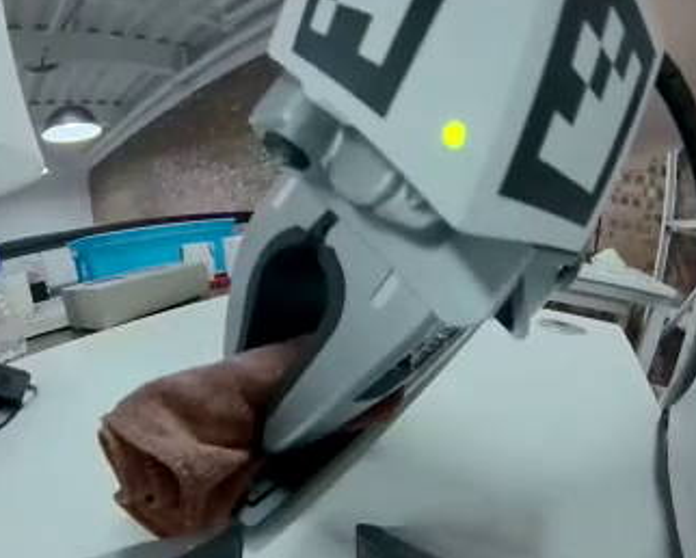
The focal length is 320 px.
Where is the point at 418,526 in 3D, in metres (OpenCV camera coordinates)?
(0.034, 0.104, 0.114)

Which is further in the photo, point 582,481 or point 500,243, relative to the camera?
point 582,481

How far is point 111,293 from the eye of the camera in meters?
0.404

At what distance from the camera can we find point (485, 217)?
0.072m

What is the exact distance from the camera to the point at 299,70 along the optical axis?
0.109 metres

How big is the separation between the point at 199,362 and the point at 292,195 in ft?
0.680

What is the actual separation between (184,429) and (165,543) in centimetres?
6.2

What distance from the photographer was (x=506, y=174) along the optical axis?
0.069 m

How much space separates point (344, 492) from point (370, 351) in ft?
0.259

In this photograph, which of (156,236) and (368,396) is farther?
(156,236)

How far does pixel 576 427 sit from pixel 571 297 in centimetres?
111.6

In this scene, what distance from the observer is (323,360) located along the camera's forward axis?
120mm

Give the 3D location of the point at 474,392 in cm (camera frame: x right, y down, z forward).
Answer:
(9.9, 8.2, 23.5)

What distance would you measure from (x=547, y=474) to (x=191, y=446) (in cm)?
18.3

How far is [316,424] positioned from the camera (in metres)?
0.120

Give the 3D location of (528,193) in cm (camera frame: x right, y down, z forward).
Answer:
(4.2, -2.1, 7.5)

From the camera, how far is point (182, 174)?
3.445 meters

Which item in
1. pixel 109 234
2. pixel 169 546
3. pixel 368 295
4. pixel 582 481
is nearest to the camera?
pixel 169 546

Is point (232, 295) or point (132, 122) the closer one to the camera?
point (232, 295)

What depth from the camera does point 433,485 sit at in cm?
14.0

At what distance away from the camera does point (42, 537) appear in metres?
0.079

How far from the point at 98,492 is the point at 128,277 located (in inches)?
17.26

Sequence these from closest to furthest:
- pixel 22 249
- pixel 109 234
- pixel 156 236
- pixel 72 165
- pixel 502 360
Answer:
pixel 502 360 < pixel 109 234 < pixel 156 236 < pixel 22 249 < pixel 72 165
